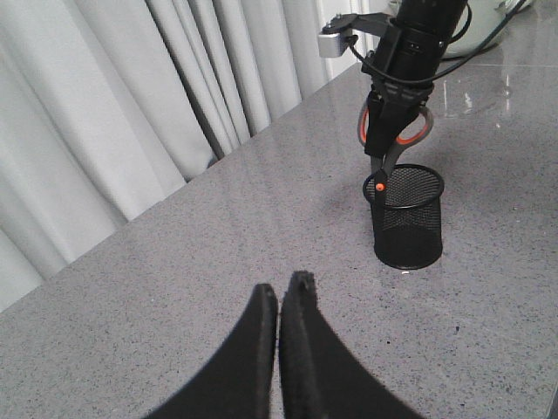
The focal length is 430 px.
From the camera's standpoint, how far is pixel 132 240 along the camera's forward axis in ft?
2.244

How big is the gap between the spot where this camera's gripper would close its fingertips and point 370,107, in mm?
356

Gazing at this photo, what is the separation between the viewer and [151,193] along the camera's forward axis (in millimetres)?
743

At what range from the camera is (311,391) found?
2.64 inches

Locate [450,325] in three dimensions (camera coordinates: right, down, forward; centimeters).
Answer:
(17.3, 13.5, 43.9)

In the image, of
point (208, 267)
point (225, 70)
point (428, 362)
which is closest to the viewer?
point (428, 362)

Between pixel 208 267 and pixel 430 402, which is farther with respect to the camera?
pixel 208 267

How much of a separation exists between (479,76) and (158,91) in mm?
657

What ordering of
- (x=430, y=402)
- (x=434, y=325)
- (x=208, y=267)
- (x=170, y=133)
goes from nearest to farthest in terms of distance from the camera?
(x=430, y=402) < (x=434, y=325) < (x=208, y=267) < (x=170, y=133)

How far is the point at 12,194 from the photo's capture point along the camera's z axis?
23.38 inches

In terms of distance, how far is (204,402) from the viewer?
6.3 centimetres

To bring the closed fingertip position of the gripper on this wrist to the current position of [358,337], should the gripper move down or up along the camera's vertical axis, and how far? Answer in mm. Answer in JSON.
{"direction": "down", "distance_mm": 118}

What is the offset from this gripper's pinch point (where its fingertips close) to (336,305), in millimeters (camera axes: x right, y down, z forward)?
(65, 96, 375)

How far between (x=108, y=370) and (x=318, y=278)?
260mm

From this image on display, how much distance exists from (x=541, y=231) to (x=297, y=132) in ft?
1.599

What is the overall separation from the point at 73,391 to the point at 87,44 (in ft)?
1.450

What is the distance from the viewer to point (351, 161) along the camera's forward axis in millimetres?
742

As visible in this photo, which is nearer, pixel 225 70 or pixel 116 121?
pixel 116 121

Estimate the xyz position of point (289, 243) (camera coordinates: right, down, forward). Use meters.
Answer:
(0.013, 0.071, 0.600)

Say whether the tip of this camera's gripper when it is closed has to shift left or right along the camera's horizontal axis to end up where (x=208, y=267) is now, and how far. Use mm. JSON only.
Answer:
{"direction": "left", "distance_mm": 97}

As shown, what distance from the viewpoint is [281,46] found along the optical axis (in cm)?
93.3

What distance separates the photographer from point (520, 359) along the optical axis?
1.295ft

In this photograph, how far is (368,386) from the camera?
70 mm

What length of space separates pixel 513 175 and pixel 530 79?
0.344m

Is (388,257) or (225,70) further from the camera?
(225,70)

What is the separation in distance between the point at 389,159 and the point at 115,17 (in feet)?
1.588

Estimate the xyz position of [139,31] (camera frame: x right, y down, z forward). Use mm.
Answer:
(-226, -259, 702)
